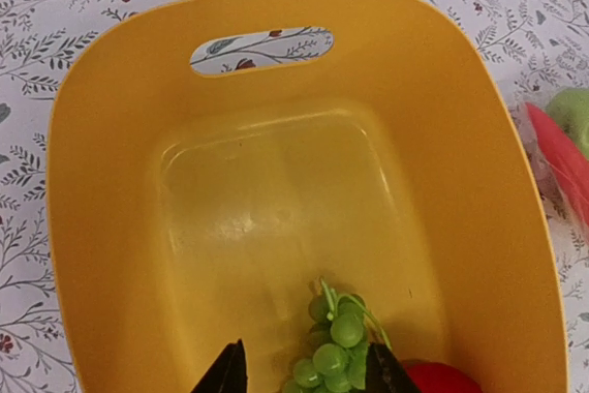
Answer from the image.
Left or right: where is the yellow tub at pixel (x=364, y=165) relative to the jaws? Right
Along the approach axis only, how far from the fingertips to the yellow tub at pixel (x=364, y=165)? 17.5 cm
